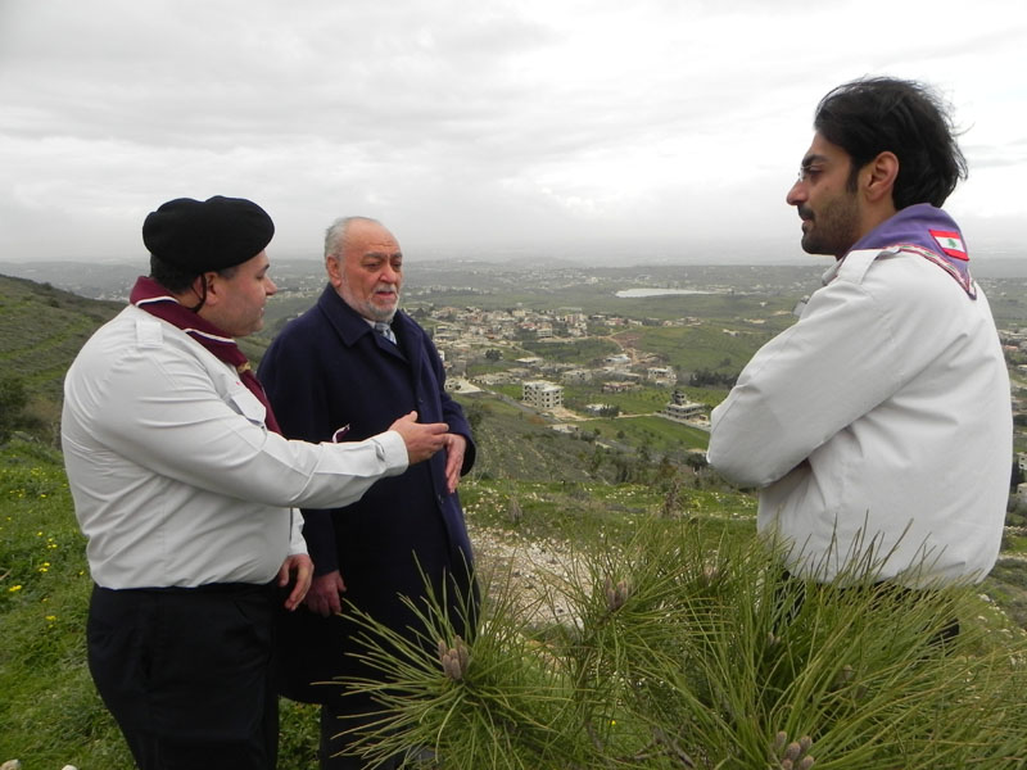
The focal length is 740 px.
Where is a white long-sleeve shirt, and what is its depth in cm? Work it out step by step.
Pixel: (193, 462)
Edges: (64, 406), (342, 506)
Span in pixels = √((342 − 64)² + (506 − 406)²) = 295 px
True span ≈ 54.6 cm
Depth = focal length × true span ÷ span in pixels = 740 × 54.6 ÷ 295 = 137.0 cm
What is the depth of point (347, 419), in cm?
187.4
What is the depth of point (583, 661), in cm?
107.3
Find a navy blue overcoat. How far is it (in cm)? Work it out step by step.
Pixel: (393, 510)
Edges: (327, 286), (366, 675)
Span in pixels = √((366 − 327)² + (675 − 286)²) = 391 px
True span ≈ 99.0 cm
Depth = focal length × true span ÷ span in pixels = 740 × 99.0 ÷ 391 = 187.4 cm
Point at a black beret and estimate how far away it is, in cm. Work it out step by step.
Pixel: (207, 232)
Edges: (143, 236), (274, 229)
Span in pixels = √((274 − 143)² + (236 − 229)²) = 131 px
True span ≈ 25.3 cm
Depth = focal length × true span ÷ span in pixels = 740 × 25.3 ÷ 131 = 142.9 cm
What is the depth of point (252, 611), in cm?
149.2
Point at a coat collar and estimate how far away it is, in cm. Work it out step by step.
Pixel: (362, 329)
Edges: (317, 306), (420, 347)
Span in pixels = √((420 − 317)² + (347 − 306)²) = 111 px
True span ≈ 28.7 cm
Depth = focal length × true span ÷ span in pixels = 740 × 28.7 ÷ 111 = 191.3 cm
